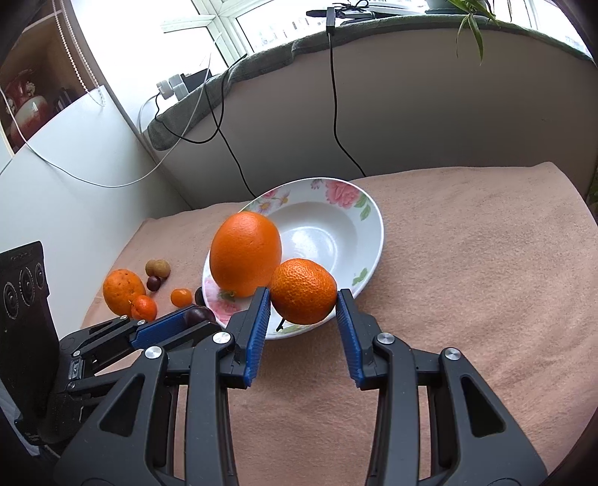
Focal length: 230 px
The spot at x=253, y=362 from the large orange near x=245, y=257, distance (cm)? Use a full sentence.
A straight line from the spot at x=253, y=362 to the large orange near x=245, y=257 would be 10.8cm long.
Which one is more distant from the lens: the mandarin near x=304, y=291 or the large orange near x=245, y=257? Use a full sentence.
Between the mandarin near x=304, y=291 and the large orange near x=245, y=257, the object deeper in the scene is the large orange.
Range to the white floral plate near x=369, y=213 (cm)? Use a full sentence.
From the lens, the white floral plate near x=369, y=213 is about 19.0cm away.
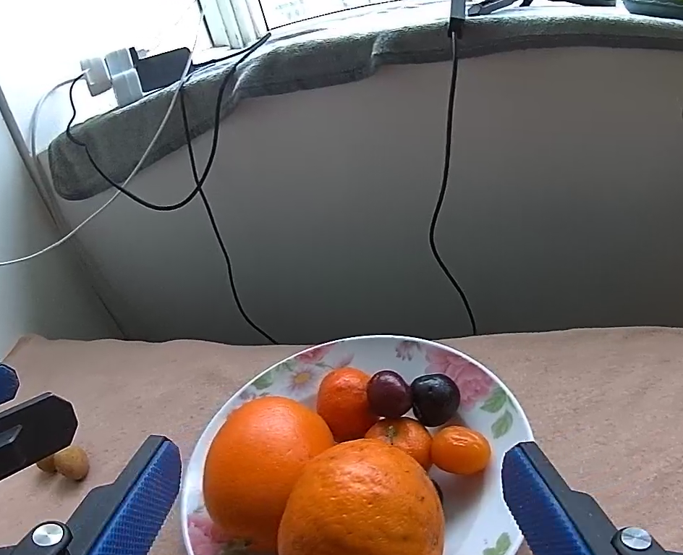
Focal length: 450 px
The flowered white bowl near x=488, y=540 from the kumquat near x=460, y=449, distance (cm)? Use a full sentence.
A straight line from the flowered white bowl near x=488, y=540 to the kumquat near x=460, y=449 would be 4.5cm long.
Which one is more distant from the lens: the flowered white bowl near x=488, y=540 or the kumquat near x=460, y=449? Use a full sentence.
Between the flowered white bowl near x=488, y=540 and the kumquat near x=460, y=449, the object deeper in the scene is the kumquat.
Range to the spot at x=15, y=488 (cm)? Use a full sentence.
From the lens, the spot at x=15, y=488 is about 26.2cm away.
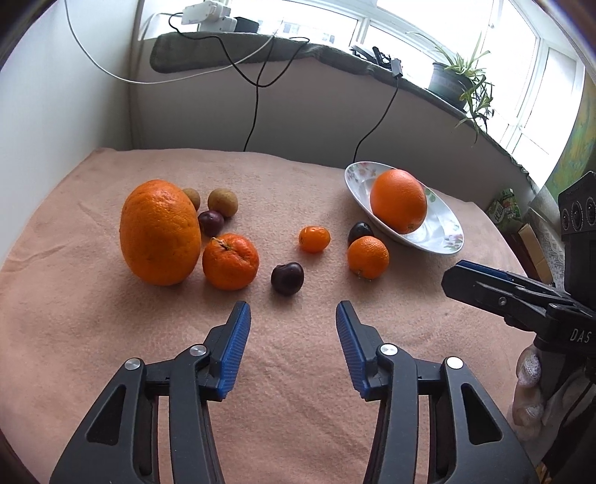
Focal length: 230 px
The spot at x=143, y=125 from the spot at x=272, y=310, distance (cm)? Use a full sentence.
A straight line from the spot at x=143, y=125 to the spot at x=272, y=310 would be 46.4cm long.
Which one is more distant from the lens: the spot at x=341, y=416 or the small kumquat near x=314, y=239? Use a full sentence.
Between the spot at x=341, y=416 and the small kumquat near x=314, y=239, the object deeper in the scene is the small kumquat near x=314, y=239.
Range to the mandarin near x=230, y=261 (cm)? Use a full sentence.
From the lens, the mandarin near x=230, y=261 is about 14.6cm away.
